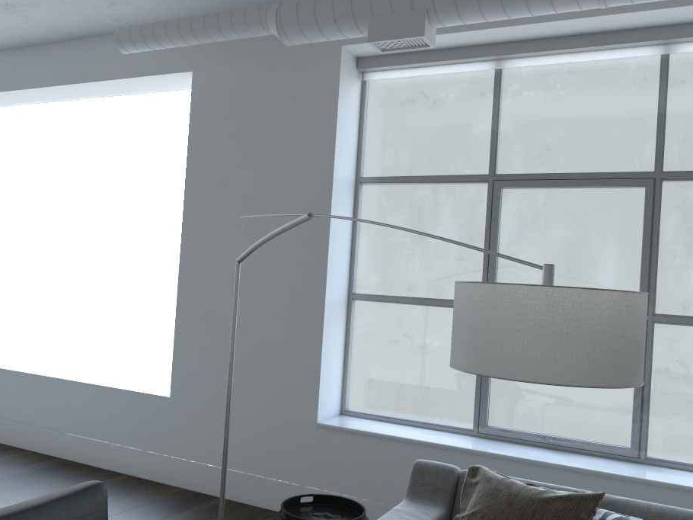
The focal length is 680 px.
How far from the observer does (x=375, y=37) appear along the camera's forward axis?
336cm

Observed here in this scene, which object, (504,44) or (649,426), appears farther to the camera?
(649,426)

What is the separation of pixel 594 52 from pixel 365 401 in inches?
499

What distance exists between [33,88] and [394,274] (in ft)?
39.3

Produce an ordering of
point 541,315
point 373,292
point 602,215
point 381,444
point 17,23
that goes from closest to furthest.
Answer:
point 541,315
point 381,444
point 17,23
point 373,292
point 602,215

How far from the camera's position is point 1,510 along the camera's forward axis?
2031 mm

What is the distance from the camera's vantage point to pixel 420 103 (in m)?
17.7

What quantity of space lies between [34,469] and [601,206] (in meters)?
17.2

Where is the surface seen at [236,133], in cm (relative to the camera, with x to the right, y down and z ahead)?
(-74, -85, 454)

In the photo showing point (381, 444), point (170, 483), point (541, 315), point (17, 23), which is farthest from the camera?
point (17, 23)

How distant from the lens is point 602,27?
3714mm

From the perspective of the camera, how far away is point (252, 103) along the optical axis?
4.50 m

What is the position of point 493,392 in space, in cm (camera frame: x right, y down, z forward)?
(370, 334, 1710)

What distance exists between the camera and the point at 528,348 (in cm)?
140

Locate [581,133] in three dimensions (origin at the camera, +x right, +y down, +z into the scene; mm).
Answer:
(6466, -3467, 18808)

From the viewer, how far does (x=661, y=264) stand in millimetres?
18485

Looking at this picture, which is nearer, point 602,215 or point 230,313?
point 230,313

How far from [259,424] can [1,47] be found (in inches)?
151

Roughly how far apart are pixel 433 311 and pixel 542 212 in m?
4.22

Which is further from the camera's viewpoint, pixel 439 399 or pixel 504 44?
pixel 439 399

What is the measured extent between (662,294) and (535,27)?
52.9 ft

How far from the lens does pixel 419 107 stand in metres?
17.5

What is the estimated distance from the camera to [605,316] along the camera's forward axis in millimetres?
1388
